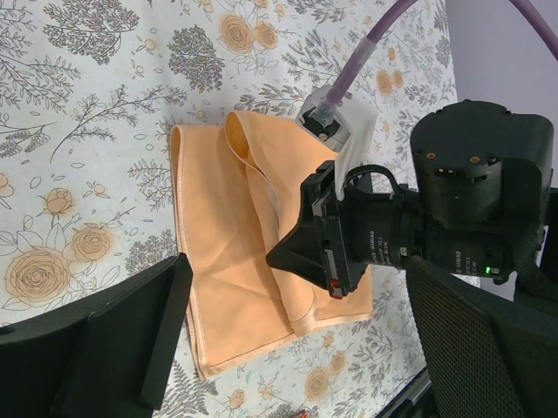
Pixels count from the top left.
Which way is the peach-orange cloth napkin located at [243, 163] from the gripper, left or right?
My answer: left.
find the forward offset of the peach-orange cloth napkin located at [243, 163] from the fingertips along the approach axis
About 20.6 centimeters, forward only.
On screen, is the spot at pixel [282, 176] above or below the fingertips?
The spot at pixel [282, 176] appears above the fingertips in the photo.
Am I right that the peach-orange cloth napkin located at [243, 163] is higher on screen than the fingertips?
Yes.
